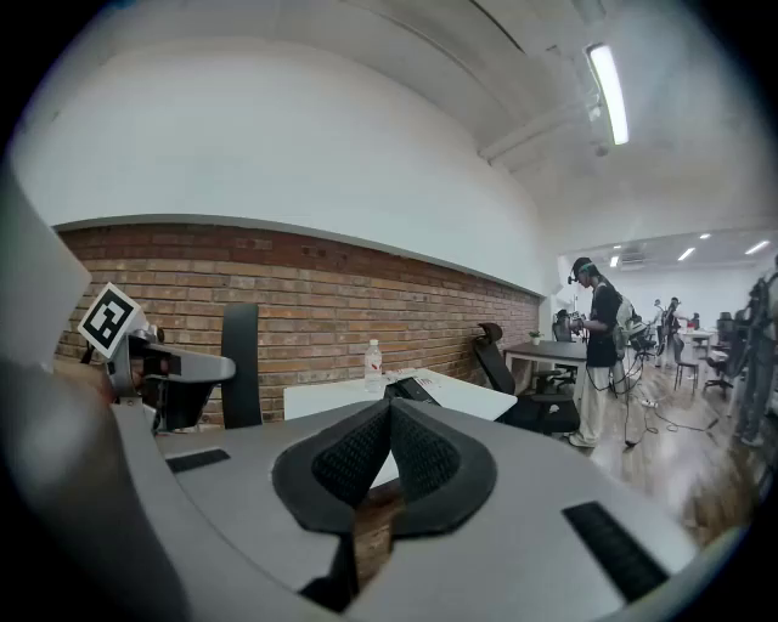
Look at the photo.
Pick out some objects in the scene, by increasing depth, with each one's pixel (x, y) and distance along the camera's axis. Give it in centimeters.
1. clear plastic bottle: [373, 355]; 74.5 cm
2. black office chair: [531, 413]; 99.7 cm

